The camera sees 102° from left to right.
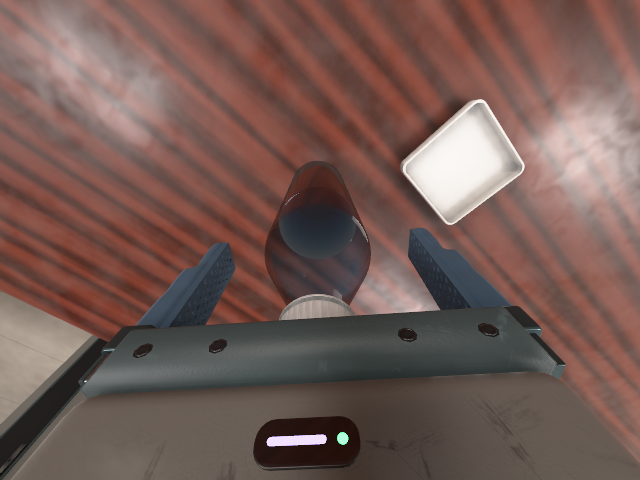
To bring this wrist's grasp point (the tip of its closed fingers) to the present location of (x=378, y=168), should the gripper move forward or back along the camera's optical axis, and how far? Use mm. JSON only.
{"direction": "forward", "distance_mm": 161}

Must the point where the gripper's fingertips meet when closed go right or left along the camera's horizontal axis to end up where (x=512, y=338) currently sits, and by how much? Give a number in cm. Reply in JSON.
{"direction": "right", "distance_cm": 4.8}

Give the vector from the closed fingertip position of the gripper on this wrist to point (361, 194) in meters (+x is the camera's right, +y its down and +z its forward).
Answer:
(0.054, -0.065, 0.175)

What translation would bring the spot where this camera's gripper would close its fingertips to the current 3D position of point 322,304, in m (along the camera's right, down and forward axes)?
(0.001, 0.017, -0.070)

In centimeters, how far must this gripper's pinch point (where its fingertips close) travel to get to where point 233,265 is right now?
5.5

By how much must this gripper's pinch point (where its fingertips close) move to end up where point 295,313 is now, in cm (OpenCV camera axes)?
(-0.8, 2.0, -7.2)

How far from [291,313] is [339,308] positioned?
0.058 ft

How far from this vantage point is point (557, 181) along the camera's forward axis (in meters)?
0.332

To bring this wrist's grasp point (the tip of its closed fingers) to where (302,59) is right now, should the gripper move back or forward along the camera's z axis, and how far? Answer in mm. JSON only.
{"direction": "forward", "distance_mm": 111}

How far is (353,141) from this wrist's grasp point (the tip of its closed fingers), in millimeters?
196

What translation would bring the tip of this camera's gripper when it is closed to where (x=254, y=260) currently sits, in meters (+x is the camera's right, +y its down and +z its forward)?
(-0.096, 0.024, 0.218)

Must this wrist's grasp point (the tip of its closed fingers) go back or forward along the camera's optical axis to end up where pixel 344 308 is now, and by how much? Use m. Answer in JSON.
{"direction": "back", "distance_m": 0.067}

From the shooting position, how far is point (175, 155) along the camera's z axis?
0.317 metres

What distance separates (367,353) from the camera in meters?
0.064

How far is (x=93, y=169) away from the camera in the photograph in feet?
1.063

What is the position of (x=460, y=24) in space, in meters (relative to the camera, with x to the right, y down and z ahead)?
(0.142, -0.218, 0.263)

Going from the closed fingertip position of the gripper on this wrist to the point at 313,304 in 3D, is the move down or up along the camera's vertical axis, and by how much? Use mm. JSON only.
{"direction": "down", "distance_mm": 17}

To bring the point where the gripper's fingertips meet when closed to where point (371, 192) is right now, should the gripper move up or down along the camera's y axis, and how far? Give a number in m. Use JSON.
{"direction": "up", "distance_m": 0.068}
